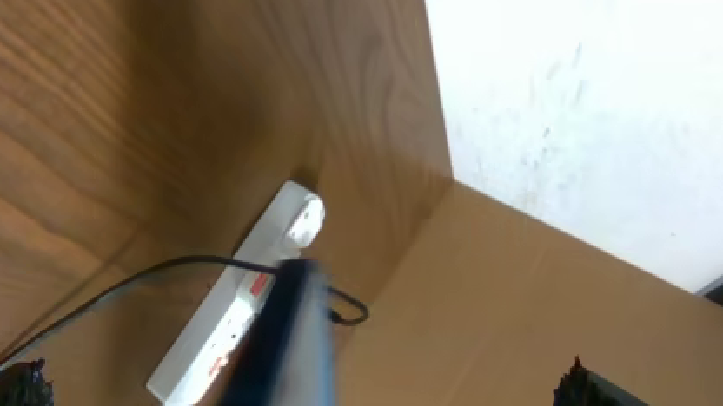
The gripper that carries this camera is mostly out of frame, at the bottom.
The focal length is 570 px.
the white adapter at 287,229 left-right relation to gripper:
left
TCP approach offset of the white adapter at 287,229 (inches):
12.9
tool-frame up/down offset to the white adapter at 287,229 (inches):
6.0 down
